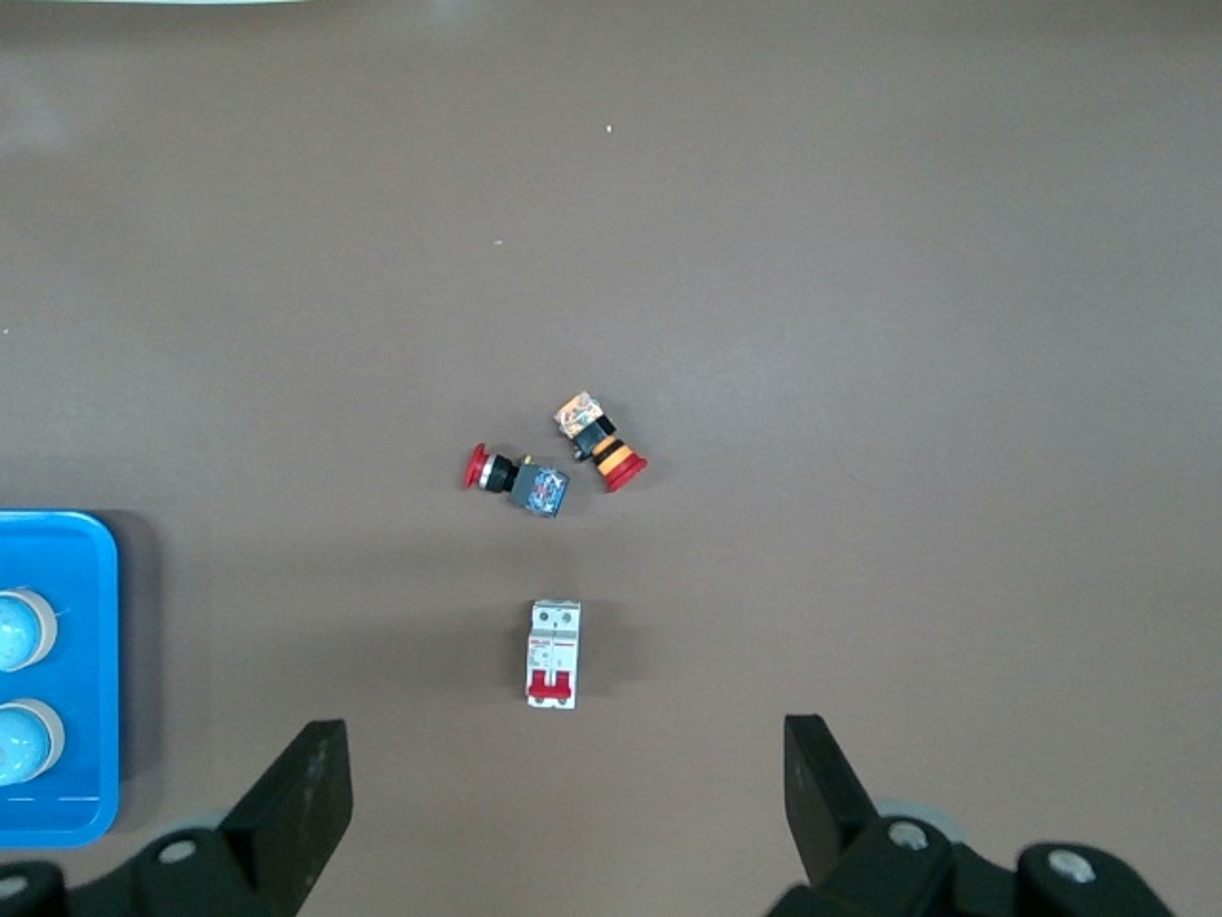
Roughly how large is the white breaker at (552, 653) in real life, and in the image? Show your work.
Real span ≈ 7.8 cm
Edge pixels: (549, 707), (556, 600)
Span in pixels = √((556 - 549)² + (707 - 600)²) = 107 px
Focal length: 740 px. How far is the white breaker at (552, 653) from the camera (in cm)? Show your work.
Distance = focal length × real span / span in pixels = 740 × 7.8 / 107 = 53.9 cm
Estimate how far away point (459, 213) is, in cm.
59.5
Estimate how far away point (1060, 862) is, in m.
0.10
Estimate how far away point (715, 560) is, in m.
0.60
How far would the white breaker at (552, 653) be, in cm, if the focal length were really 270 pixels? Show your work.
Distance = focal length × real span / span in pixels = 270 × 7.8 / 107 = 19.7 cm
